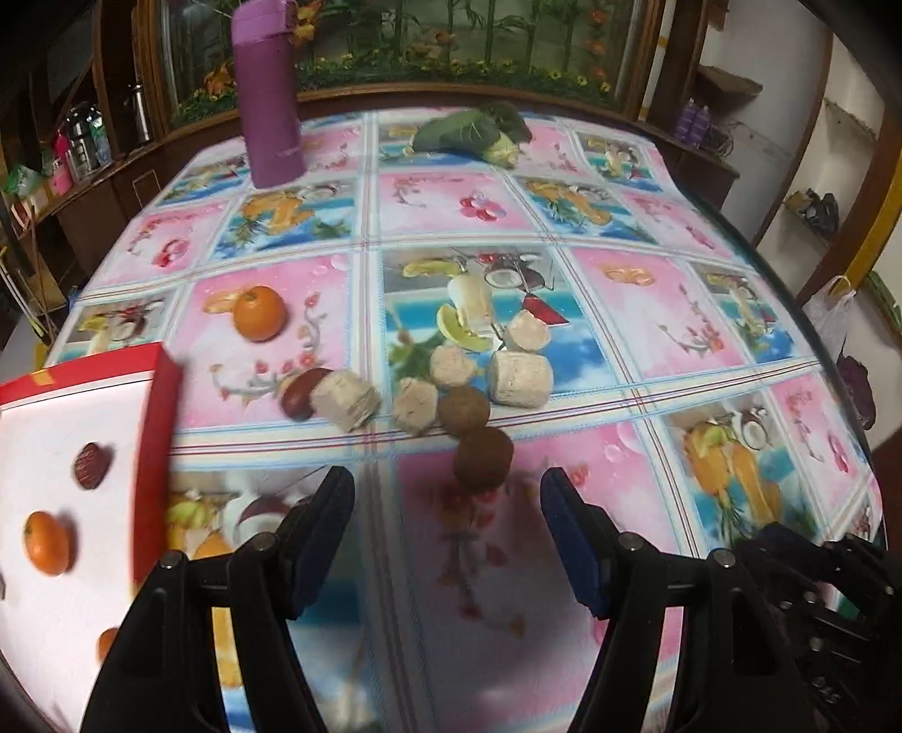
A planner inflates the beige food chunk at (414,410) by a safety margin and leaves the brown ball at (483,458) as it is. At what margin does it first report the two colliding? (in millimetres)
16 mm
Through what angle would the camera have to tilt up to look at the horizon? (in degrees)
53°
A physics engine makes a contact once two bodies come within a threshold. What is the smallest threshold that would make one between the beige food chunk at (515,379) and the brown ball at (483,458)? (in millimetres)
20 mm
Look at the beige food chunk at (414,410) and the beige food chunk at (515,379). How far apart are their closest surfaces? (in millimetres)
24 mm
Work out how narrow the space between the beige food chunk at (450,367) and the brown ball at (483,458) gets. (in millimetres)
29 mm
